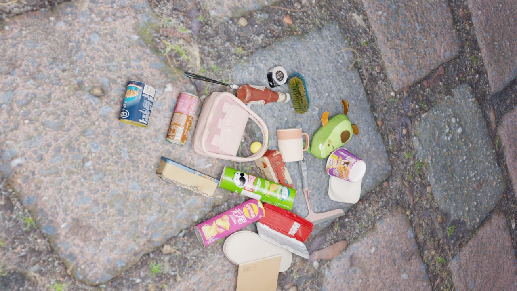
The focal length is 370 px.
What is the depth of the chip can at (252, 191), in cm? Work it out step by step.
Opposite edges: (221, 175), (294, 200)
Actual size parallel to the image plane: about 23.5 cm
Size in pixels = sqrt((294 - 221)^2 + (200 - 175)^2) = 77 px
Distance = focal length * actual size / size in pixels = 370 * 23.5 / 77 = 112.9 cm
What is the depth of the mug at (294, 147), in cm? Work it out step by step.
Opposite edges: (293, 128), (293, 161)
Actual size parallel to the image plane: about 11.3 cm
Size in pixels = 161 - 128 = 33 px
Distance = focal length * actual size / size in pixels = 370 * 11.3 / 33 = 126.7 cm
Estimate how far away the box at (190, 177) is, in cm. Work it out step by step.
Opposite edges: (158, 165), (216, 189)
Actual size parallel to the image plane: about 17.8 cm
Size in pixels = sqrt((216 - 158)^2 + (189 - 165)^2) = 63 px
Distance = focal length * actual size / size in pixels = 370 * 17.8 / 63 = 104.5 cm
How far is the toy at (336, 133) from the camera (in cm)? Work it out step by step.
Opposite edges: (306, 151), (349, 120)
Actual size parallel to the image plane: about 19.0 cm
Size in pixels = sqrt((349 - 306)^2 + (151 - 120)^2) = 53 px
Distance = focal length * actual size / size in pixels = 370 * 19.0 / 53 = 132.6 cm
